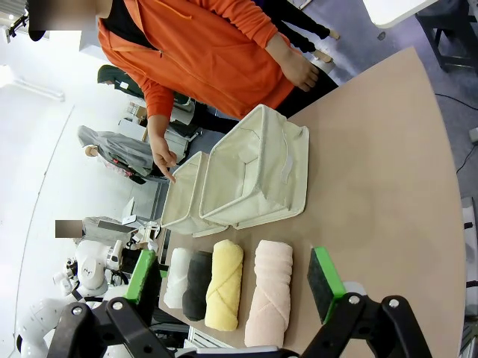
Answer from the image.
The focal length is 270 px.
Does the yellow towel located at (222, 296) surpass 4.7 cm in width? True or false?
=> True.
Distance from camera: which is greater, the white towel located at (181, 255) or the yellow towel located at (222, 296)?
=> The white towel.
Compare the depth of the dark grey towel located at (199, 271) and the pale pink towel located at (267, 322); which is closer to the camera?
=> The pale pink towel.
